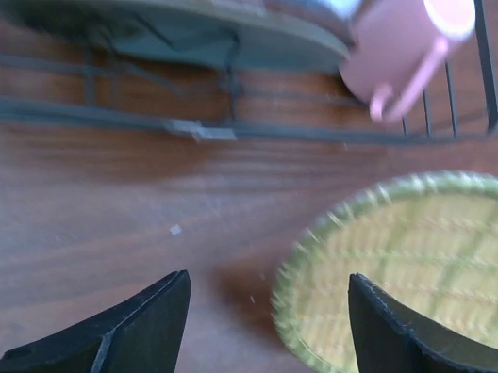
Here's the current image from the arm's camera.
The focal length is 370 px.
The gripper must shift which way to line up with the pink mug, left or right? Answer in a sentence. In the photo, the pink mug is found to the right of the gripper.
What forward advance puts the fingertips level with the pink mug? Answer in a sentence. The pink mug lies ahead of the gripper tips, along the gripper axis, by 23 centimeters.
